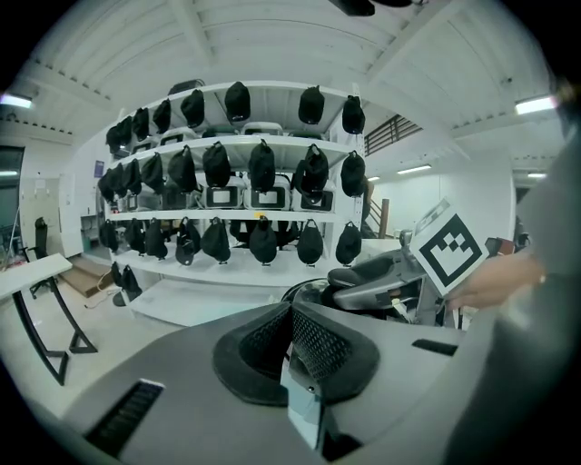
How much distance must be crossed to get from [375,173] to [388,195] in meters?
1.188

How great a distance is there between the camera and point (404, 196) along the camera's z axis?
3485mm

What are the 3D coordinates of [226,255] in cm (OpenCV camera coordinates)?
(-35.2, 12.2, 73.8)

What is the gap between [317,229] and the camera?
2.377ft

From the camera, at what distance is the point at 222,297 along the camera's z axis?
48.83 inches

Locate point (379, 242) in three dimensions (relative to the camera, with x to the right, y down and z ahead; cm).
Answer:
(99.9, 9.6, 135.5)

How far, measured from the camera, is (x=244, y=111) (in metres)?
0.606

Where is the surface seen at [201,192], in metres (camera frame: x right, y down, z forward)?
(-0.647, -0.313, 0.897)

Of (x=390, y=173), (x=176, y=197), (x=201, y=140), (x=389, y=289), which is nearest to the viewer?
(x=389, y=289)

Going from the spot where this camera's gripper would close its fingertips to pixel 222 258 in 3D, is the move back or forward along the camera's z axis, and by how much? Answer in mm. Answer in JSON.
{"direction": "forward", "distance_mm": 620}

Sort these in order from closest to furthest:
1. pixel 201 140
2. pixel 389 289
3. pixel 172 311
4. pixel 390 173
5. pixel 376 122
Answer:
pixel 389 289
pixel 201 140
pixel 172 311
pixel 376 122
pixel 390 173

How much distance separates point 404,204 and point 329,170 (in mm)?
4016

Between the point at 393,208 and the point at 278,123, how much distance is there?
15.137ft

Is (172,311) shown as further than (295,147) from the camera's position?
Yes

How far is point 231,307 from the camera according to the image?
3.679 ft

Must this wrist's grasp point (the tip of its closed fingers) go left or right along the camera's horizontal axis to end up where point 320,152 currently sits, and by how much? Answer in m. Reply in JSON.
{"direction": "right", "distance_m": 0.162}

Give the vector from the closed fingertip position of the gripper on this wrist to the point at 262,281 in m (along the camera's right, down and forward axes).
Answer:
(-0.167, 0.245, 0.713)

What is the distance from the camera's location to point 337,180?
3.497 ft

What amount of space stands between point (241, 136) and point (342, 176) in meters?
0.604

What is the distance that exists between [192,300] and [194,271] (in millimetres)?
608

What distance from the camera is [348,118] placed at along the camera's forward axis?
0.632 metres

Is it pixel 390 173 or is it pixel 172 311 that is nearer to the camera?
pixel 172 311

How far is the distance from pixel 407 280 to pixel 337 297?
9.1 centimetres

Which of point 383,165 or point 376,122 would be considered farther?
point 383,165

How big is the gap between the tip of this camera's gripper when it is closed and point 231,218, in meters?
0.706

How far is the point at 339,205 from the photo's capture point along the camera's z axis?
3.587 feet

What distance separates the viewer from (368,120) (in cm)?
305.4
